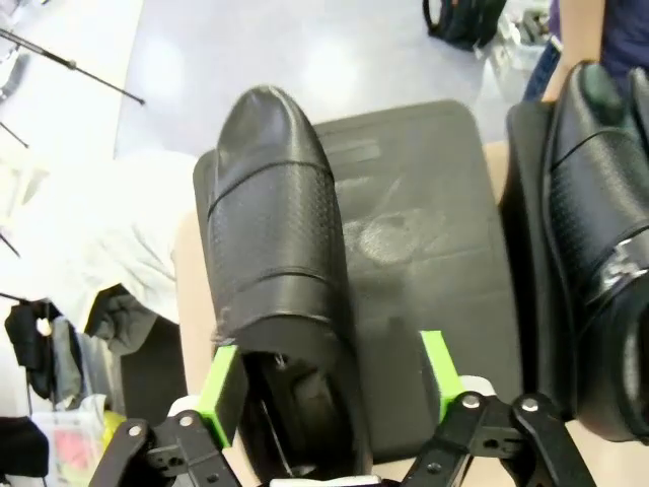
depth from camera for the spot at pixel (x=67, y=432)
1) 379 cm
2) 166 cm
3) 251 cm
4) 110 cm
4)

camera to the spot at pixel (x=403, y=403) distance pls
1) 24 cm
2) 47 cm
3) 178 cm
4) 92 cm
1)

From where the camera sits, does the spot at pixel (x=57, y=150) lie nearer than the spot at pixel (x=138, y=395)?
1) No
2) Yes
1)

